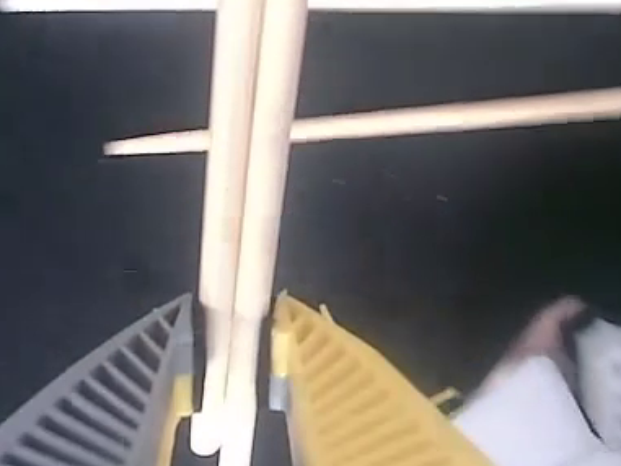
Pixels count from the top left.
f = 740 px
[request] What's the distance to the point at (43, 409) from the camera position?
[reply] About 9.9 centimetres.
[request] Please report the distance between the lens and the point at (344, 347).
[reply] Looks like 11.9 centimetres.
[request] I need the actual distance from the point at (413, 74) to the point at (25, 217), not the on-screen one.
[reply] Estimated: 12.6 centimetres.
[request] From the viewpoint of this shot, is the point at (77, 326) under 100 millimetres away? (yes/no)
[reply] No.
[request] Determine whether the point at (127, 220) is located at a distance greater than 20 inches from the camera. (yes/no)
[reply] No.
